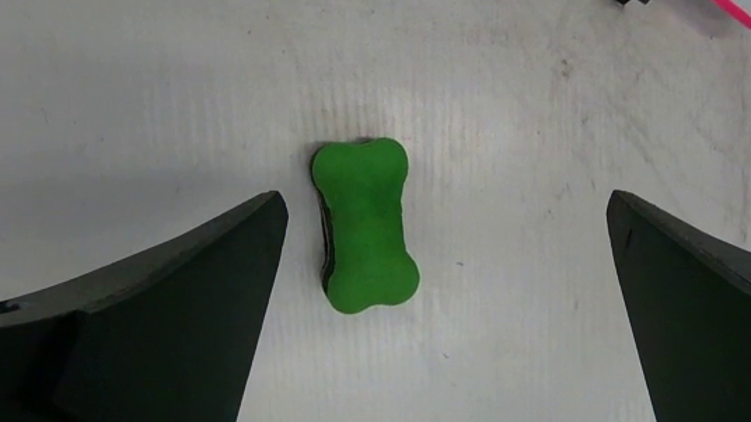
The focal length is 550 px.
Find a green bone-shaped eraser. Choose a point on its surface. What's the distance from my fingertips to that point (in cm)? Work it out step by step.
Where the fingertips would meet: at (445, 203), depth ≈ 14.9 cm
Green bone-shaped eraser: at (364, 226), depth ≈ 23.1 cm
Ahead = object depth − fingertip depth = 23.1 − 14.9 = 8.2 cm
Right of the fingertips ≈ -3.5 cm
Down from the fingertips ≈ 1.9 cm
Distance = √(ahead² + right² + down²) = √(8.2² + (-3.5)² + 1.9²) = 9.1 cm
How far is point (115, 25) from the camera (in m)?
0.21
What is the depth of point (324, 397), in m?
0.24
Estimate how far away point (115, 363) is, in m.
0.07
